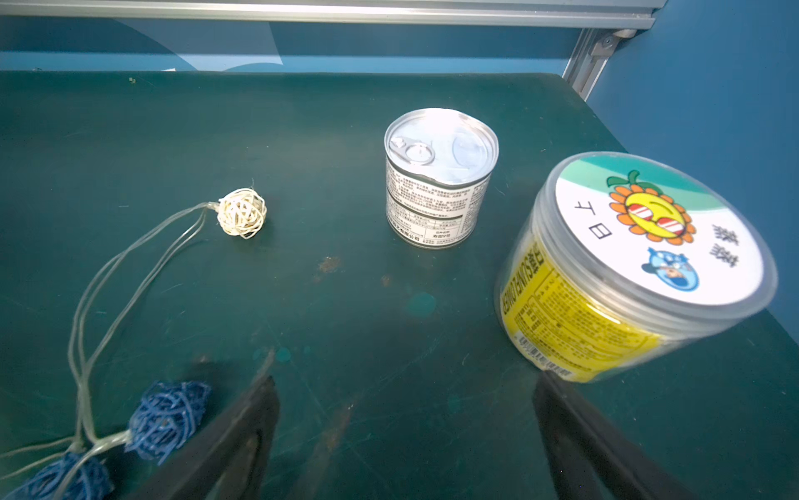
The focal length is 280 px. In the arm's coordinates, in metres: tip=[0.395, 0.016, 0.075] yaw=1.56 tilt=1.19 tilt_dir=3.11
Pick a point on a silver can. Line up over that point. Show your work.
Silver can: pixel (442, 146)
Going straight down, the gripper lands at: (395, 431)
Offset right in the picture ≈ 0.028 m
Offset up in the picture ≈ 0.144 m
Picture right, in the arm's axes = (cos(yaw), sin(yaw)) = (cos(1.56), sin(1.56)) = (0.011, 1.000)
Picture up, in the arm's axes = (-sin(yaw), cos(yaw)) = (-1.000, 0.011)
Move = offset right × picture right + offset up × picture up = 0.028 × (0.011, 1.000) + 0.144 × (-1.000, 0.011) = (-0.144, 0.030) m
Target = tip + move = (0.395, 0.016) + (-0.144, 0.030) = (0.251, 0.046) m
Distance to move = √((-0.144)² + 0.030²) = 0.147 m
Lined up to begin with (within 0.02 m)? 0.147 ≥ 0.02, so no
